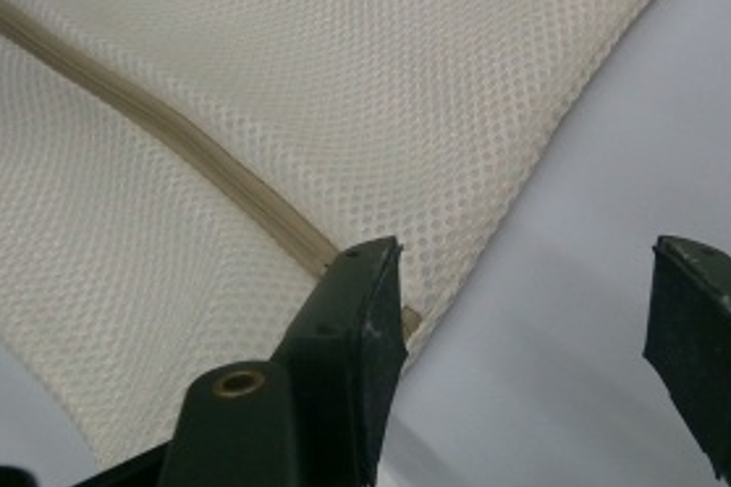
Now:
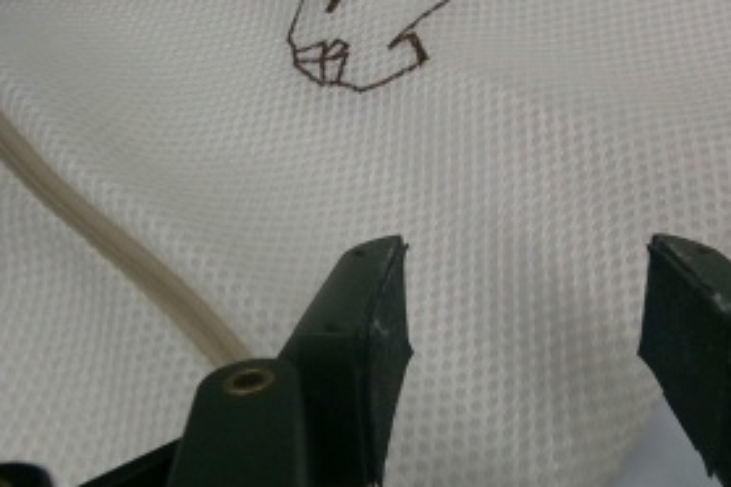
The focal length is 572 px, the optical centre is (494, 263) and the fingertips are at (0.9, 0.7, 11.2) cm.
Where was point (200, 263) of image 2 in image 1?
[199, 99]
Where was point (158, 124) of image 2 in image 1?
[146, 2]
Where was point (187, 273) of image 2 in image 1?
[186, 106]
